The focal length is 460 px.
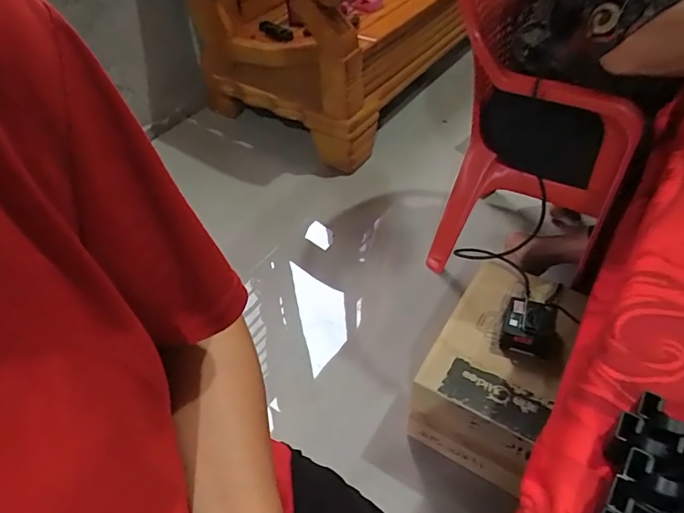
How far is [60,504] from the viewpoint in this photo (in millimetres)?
192

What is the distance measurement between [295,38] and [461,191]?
684 mm

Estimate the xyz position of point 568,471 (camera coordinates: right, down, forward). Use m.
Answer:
(0.167, 0.160, 0.347)

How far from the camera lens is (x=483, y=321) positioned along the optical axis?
0.835 m

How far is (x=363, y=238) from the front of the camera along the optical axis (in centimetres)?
158.9

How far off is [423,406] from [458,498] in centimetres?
28.1

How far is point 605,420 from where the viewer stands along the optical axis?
0.372 m

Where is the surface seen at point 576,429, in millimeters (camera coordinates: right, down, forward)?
(185, 137, 373)

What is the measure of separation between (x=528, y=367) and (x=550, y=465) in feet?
1.411

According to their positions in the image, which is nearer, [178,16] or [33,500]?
[33,500]

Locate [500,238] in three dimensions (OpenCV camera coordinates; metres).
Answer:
(0.401, -0.042, 1.217)

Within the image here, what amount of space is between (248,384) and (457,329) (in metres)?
0.567

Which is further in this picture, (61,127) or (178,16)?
(178,16)

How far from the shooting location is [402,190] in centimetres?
153.1

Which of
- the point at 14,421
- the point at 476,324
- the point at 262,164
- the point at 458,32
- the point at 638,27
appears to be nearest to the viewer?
the point at 14,421

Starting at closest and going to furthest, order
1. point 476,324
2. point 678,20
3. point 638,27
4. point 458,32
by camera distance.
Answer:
point 678,20 < point 638,27 < point 476,324 < point 458,32

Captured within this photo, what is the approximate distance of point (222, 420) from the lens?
311 millimetres

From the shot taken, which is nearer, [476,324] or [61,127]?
[61,127]

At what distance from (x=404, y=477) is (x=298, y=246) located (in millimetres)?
1070

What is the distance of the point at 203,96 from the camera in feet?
5.266

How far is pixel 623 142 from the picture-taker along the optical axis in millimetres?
877

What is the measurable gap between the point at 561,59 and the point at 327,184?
2.761ft

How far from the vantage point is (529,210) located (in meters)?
1.467
